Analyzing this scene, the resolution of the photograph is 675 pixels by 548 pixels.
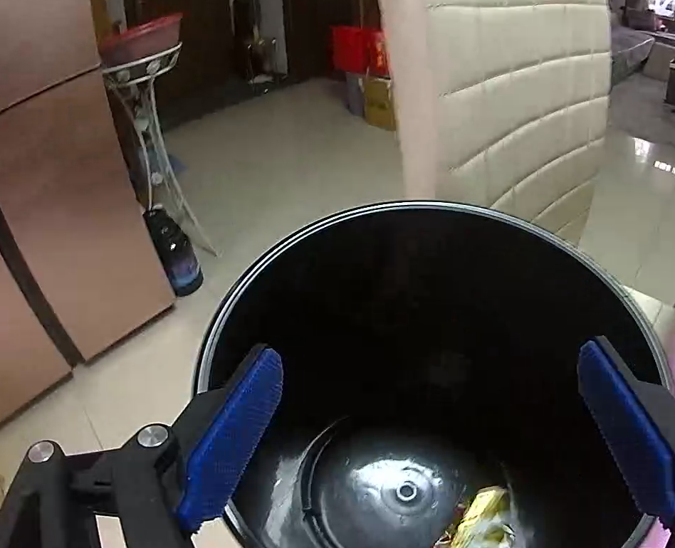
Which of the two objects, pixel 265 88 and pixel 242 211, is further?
pixel 265 88

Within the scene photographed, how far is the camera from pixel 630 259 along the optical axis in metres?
1.35

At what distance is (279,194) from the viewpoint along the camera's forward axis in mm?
1978

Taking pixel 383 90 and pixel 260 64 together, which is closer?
pixel 383 90

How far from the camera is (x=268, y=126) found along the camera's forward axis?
2.72 metres

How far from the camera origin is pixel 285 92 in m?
3.31

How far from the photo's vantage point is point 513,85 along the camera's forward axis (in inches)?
14.18

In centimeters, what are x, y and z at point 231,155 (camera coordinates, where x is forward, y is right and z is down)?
(241.3, -62.7, -65.8)

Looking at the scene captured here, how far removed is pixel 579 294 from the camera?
216 millimetres

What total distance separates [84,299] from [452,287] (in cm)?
121.0

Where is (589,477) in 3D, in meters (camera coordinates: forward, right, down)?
(0.181, 0.122, 0.110)

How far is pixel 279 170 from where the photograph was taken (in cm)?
218.2

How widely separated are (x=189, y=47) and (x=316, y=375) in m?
3.97

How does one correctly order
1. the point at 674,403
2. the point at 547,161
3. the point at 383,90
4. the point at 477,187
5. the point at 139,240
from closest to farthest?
the point at 674,403
the point at 477,187
the point at 547,161
the point at 139,240
the point at 383,90

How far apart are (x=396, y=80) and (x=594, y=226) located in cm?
156.1

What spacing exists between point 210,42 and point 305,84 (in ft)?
3.48

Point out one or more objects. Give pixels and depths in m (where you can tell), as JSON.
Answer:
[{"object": "black bin", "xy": [260, 314], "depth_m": 0.220}, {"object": "crumpled yellow wrapper", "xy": [484, 527]}]

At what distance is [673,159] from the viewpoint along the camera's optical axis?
1.89 metres
